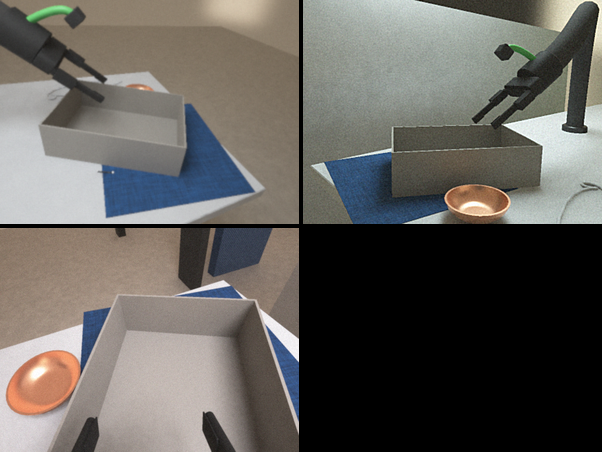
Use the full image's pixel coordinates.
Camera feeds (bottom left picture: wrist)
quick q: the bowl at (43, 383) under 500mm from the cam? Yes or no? yes
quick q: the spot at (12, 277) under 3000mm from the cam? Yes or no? yes
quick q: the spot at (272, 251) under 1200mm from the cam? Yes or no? no
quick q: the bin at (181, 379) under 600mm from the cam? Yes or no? yes
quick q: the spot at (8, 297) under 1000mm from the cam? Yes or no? no
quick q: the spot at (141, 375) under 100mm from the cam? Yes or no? no
